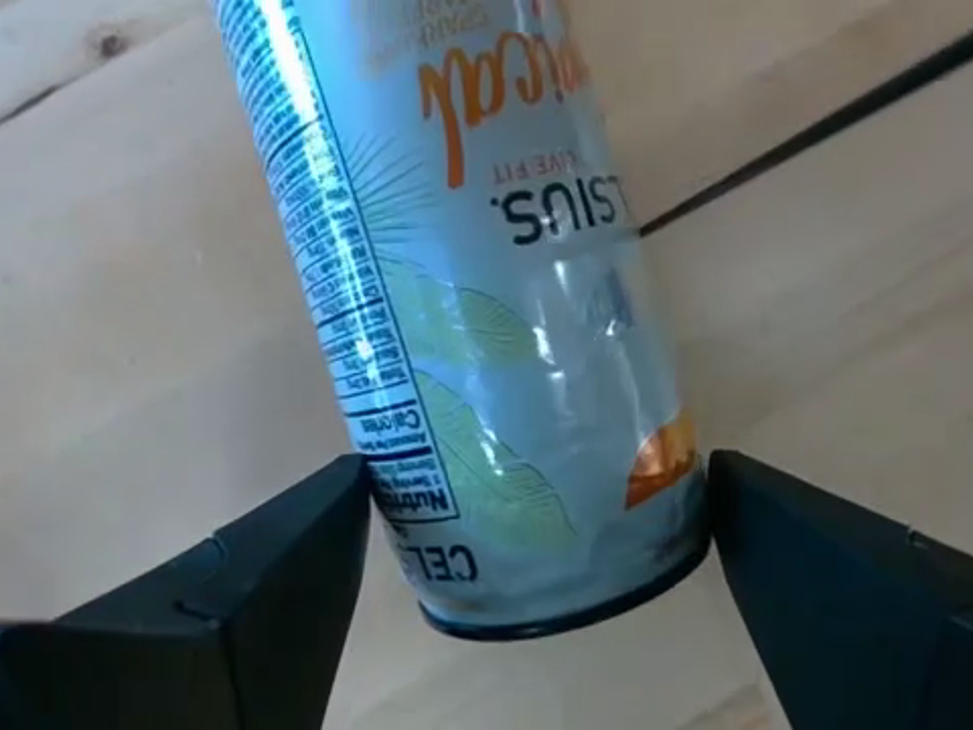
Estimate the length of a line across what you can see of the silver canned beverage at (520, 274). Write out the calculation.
Actual span: about 5.0 cm
Opposite edges: (319, 339), (635, 238)
Span in the image = sqrt((635 - 319)^2 + (339 - 238)^2) = 332 px
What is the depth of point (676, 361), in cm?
14.5
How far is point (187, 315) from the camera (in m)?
0.139
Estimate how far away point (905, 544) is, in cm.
7.1
